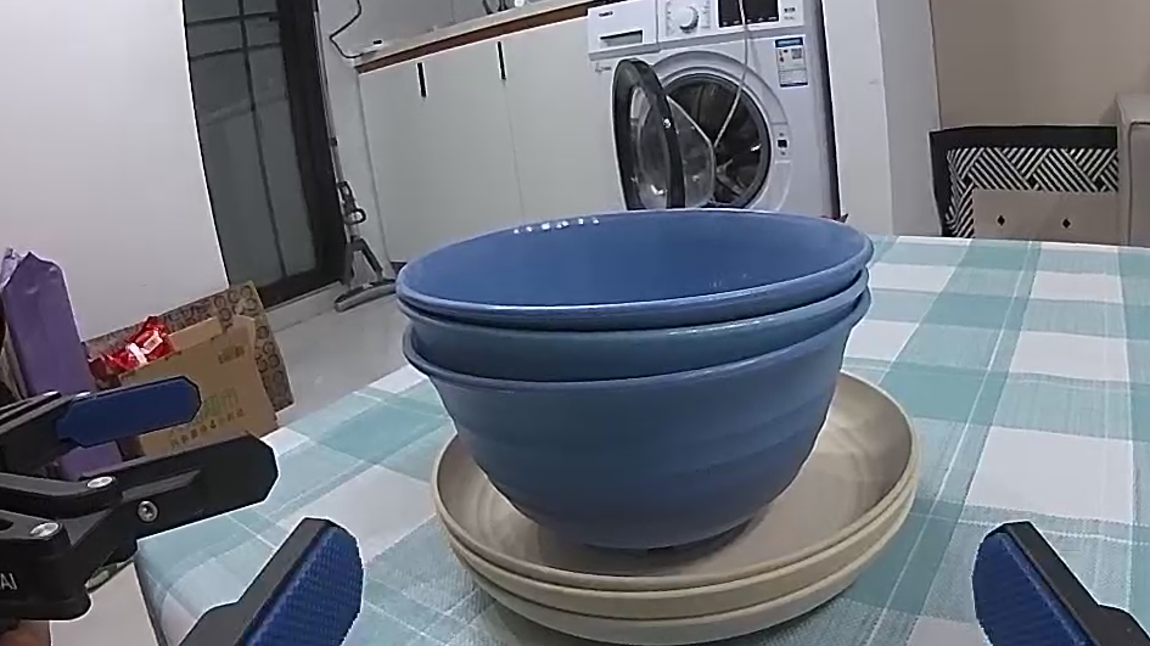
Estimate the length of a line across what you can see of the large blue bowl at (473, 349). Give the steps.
Actual size ≈ 12.7 cm
Edge pixels: (416, 350), (839, 319)
Size in pixels = √((839 − 416)² + (350 − 319)²) = 424 px
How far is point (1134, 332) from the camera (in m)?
0.44
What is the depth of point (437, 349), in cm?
21.3
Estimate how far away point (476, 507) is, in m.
0.30
